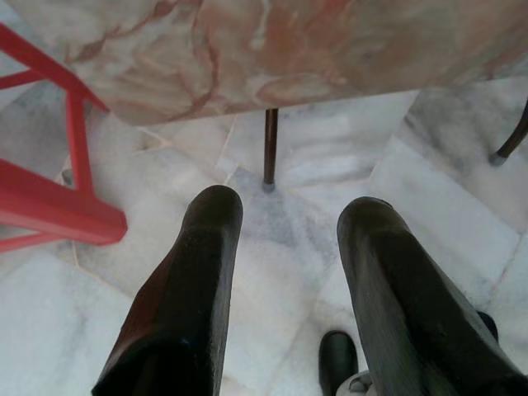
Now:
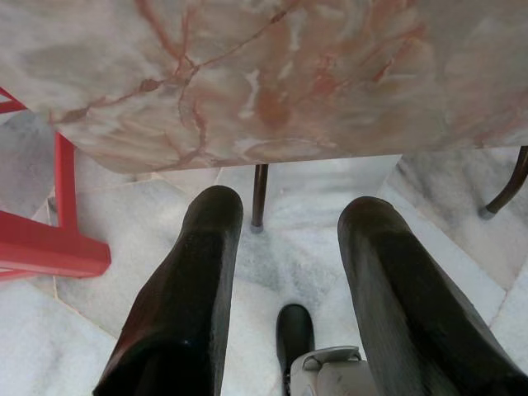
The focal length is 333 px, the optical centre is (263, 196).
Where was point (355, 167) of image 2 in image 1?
[363, 122]
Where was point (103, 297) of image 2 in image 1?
[122, 262]
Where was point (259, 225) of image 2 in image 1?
[271, 183]
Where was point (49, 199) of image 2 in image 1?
[63, 172]
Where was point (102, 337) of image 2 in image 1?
[124, 300]
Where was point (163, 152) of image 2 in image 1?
[176, 97]
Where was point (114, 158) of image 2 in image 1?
[128, 107]
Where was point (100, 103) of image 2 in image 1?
[115, 33]
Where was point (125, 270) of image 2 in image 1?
[142, 235]
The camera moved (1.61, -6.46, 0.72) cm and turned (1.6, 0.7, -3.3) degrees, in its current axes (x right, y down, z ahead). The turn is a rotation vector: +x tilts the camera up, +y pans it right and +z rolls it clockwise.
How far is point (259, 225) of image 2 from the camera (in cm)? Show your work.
In image 1: (271, 183)
Lens distortion: small
Corrected for the turn = (271, 183) rotated by (-1.6, -0.7, 3.3) degrees = (267, 193)
Disparity in y = 193 - 225 = -32 px
Pixels from centre = 193 - 196 = -3 px
Depth = (focal length · move down - pixels from centre · move ahead) / disparity = (333 · (-6.46) - (-3) · 0.72) / (-32) = (-2151.18 - (-2.16)) / (-32) = -2149.02 / (-32) = 67.2 cm
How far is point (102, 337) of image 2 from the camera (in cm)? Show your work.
In image 1: (124, 300)
Lens distortion: small
Corrected for the turn = (124, 300) rotated by (-1.6, -0.7, 3.3) degrees = (112, 302)
Disparity in y = 302 - 337 = -35 px
Pixels from centre = 302 - 196 = 106 px
Depth = (focal length · move down - pixels from centre · move ahead) / disparity = (333 · (-6.46) - 106 · 0.72) / (-35) = (-2151.18 - 76.32) / (-35) = -2227.5 / (-35) = 63.6 cm
